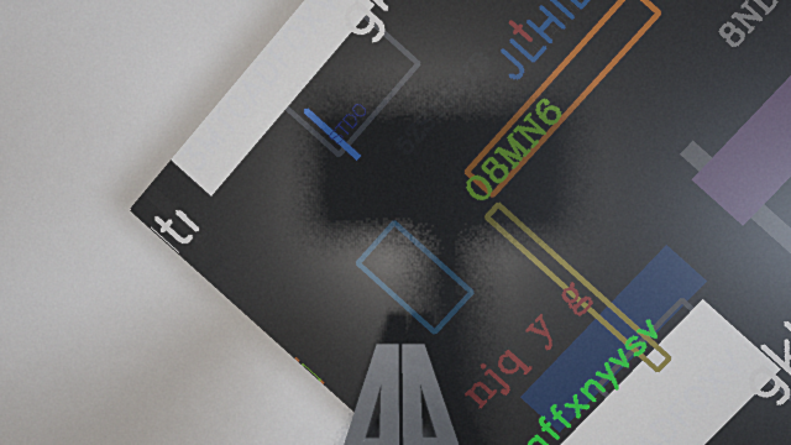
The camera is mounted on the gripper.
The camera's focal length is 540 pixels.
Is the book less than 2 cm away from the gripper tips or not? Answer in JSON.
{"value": false}
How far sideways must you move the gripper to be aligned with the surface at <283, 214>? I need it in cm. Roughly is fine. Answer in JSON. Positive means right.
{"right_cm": -3}
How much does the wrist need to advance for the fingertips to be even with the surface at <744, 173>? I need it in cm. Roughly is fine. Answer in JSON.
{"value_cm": 4}
